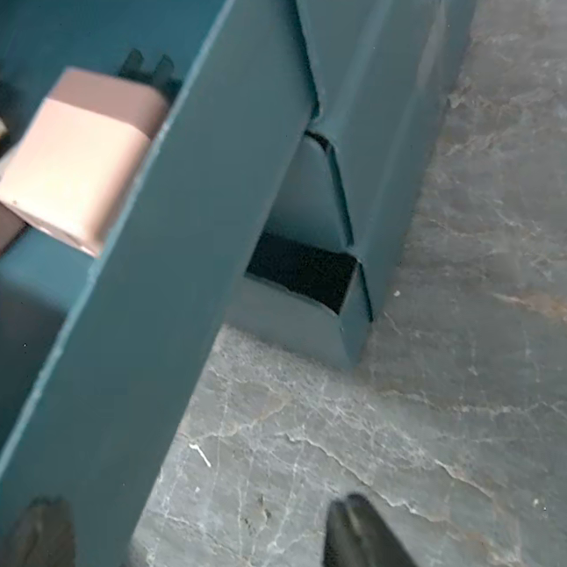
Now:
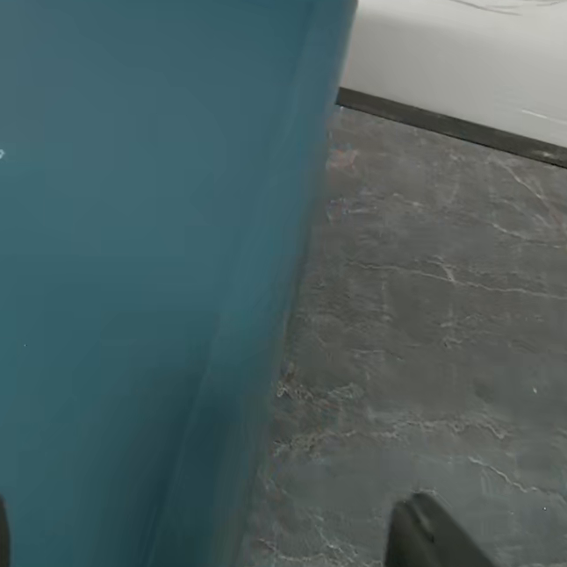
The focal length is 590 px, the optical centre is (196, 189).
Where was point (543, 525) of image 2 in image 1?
out of view
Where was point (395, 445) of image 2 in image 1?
out of view
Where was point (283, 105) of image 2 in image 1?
out of view
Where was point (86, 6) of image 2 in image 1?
out of view
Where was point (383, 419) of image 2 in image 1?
out of view
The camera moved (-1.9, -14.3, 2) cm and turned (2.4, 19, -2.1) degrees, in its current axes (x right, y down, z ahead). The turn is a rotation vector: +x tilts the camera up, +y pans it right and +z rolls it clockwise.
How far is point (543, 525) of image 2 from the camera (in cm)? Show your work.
Same point in image 1: out of view, so can't triangulate
Depth ≈ 31.2 cm
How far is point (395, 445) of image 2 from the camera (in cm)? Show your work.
Same point in image 1: out of view, so can't triangulate
Depth ≈ 33.7 cm
